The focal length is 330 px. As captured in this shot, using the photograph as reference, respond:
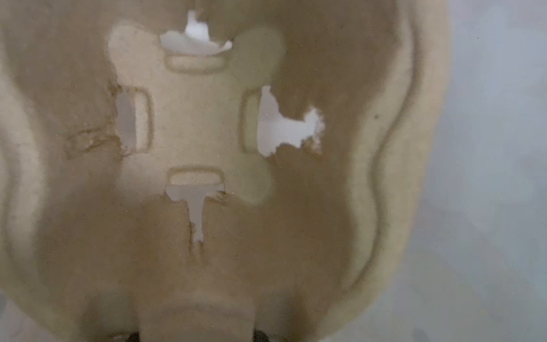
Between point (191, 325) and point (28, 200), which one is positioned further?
point (191, 325)

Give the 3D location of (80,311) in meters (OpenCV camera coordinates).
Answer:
(-0.051, 0.035, 0.078)

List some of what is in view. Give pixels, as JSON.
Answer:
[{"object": "tan pulp cup carrier", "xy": [197, 124]}]

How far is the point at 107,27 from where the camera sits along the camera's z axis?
0.076 metres

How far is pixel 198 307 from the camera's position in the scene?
3.45 inches

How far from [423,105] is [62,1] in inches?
3.16

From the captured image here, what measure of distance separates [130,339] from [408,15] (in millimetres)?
97

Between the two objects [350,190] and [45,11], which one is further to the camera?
[350,190]

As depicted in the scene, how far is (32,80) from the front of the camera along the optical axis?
65mm

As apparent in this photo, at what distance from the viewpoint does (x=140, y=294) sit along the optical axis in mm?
87

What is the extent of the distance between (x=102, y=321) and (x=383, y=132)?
84 mm

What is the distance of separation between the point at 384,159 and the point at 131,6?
0.225 ft

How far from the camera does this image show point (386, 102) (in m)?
0.077

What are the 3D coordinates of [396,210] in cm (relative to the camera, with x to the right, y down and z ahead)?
(2.7, 0.8, 8.4)

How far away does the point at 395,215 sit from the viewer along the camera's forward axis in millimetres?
84

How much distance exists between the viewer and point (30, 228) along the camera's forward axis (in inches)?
2.67

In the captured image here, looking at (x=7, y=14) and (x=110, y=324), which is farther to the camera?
(x=110, y=324)

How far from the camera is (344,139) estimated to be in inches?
3.38
